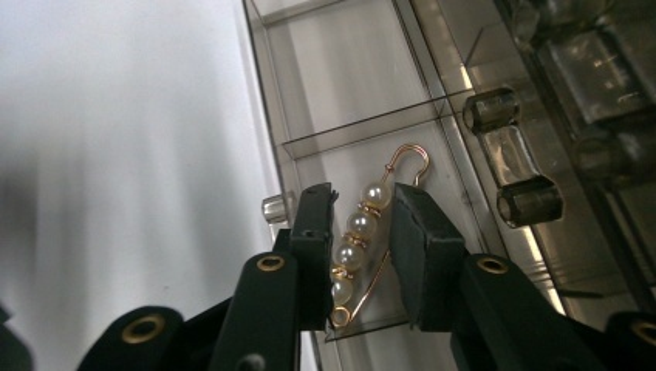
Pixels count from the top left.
Straight-line distance, pixel (99, 271) to pixel (334, 107)? I need it in cm. Number only.
Answer: 12.7
What's the depth to pixel (334, 107)? I need it in cm. Number only.
Answer: 15.3
Find the distance between pixel (334, 172) and the camera. I need it in cm. Number only.
Answer: 14.5
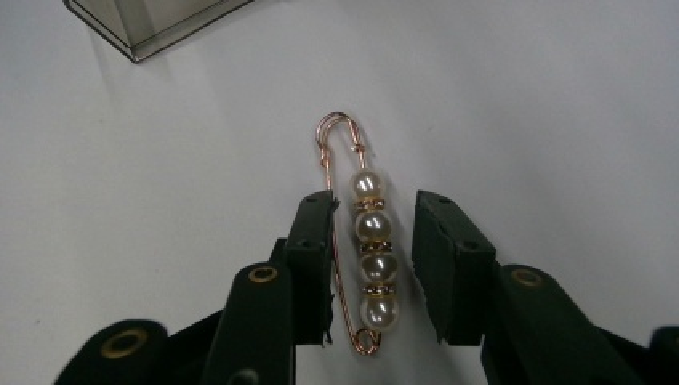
Straight-line distance, pixel (58, 40) to the pearl brooch pin seen at (365, 247)? I need it in cm. Number only.
Answer: 15.4
What's the depth to the pearl brooch pin seen at (365, 247)? I need it in cm. Number only.
Answer: 10.7
Find the distance between pixel (300, 299) and the camera. I need it in cm. Number only.
Answer: 7.1
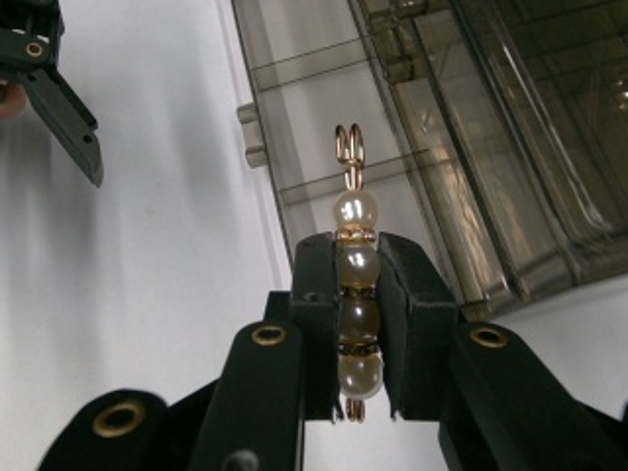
Straight-line distance, pixel (499, 104) to the organizer box seen at (485, 148)? I need it in cm. Number only.
Answer: 1.7
What's the depth to the organizer box seen at (485, 148)? I need it in cm. Number only.
Answer: 13.2
Find the distance between pixel (499, 104) and the camera. I need it in cm. Number only.
Answer: 11.8
